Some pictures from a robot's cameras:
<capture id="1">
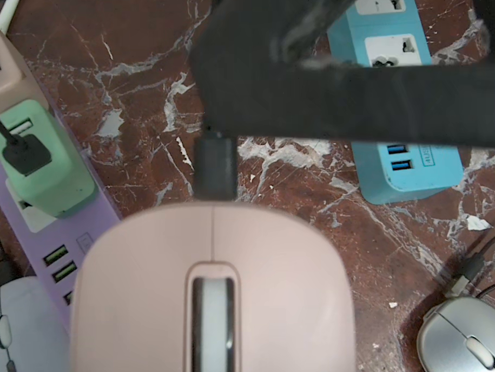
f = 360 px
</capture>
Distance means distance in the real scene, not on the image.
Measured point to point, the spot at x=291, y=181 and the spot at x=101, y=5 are 0.180 m apart.
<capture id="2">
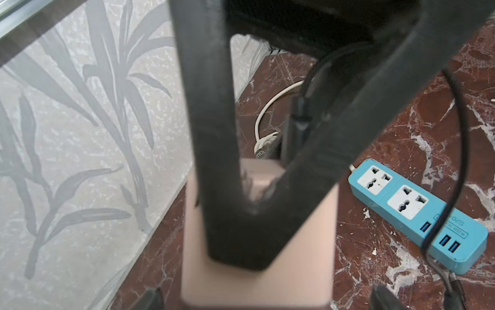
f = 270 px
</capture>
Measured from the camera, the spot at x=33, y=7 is 0.418 m away.
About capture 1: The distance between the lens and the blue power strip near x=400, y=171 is 0.223 m.
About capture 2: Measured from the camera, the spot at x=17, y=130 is 0.441 m away.
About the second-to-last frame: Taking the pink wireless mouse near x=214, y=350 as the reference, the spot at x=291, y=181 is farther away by 0.181 m.
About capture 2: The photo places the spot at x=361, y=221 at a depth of 0.366 m.
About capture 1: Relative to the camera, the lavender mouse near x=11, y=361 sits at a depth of 0.173 m.
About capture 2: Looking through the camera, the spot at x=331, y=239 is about 0.070 m away.
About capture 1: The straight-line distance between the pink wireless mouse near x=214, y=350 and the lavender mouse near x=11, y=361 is 0.167 m.
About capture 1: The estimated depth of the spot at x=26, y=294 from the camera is 0.184 m.
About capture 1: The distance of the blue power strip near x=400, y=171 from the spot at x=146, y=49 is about 0.182 m.
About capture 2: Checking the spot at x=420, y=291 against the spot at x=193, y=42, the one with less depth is the spot at x=193, y=42.
